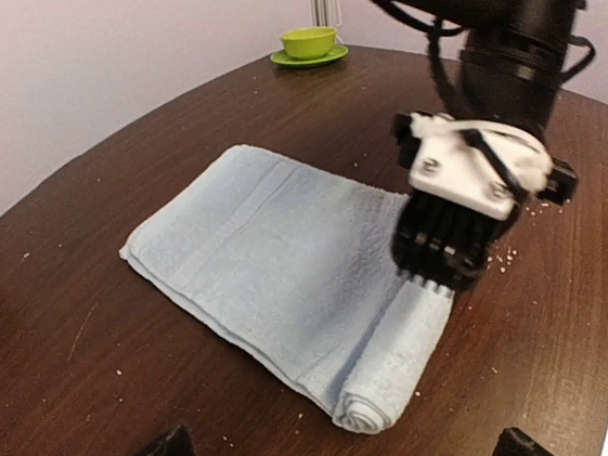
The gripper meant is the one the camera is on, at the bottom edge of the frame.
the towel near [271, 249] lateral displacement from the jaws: left by 5.3cm
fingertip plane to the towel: 18.4cm
